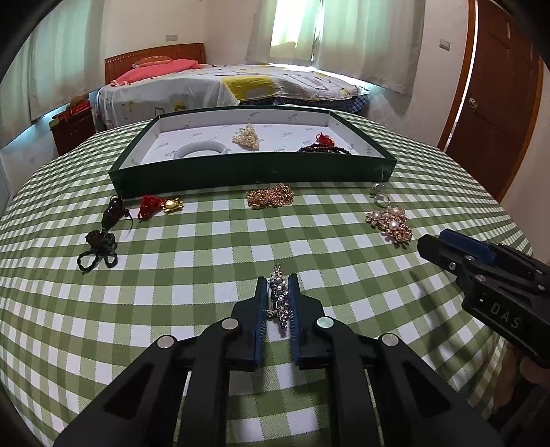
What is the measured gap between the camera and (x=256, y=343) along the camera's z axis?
70 mm

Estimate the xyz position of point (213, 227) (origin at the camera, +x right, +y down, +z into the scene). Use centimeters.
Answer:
(-5.2, -0.3, 16.4)

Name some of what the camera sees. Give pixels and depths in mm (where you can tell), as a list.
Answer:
- woven green-and-white checked cloth [193, 275]: 132 mm
- pale bangle [201, 147]
- dark green cardboard tray [251, 174]: 200 mm
- glittery silver brooch [277, 296]: 124 mm

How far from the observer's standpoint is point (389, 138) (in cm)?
41.6

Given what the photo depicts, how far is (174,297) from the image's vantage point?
0.388 ft

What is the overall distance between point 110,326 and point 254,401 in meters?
0.100

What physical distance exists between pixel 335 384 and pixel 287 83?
0.882 metres

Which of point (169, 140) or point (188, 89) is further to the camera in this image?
point (188, 89)

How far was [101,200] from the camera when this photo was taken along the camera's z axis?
0.576ft

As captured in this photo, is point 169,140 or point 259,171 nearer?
point 259,171

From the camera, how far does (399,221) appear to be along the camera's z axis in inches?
6.82

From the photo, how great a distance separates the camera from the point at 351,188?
22.7 centimetres

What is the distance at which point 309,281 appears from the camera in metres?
0.138

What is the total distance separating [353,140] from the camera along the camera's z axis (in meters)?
0.308

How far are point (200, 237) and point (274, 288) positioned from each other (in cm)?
7.1

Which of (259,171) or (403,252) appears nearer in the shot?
(403,252)

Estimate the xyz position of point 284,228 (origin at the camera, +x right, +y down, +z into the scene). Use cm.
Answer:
(0.5, -0.1, 17.0)

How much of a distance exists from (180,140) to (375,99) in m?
1.728
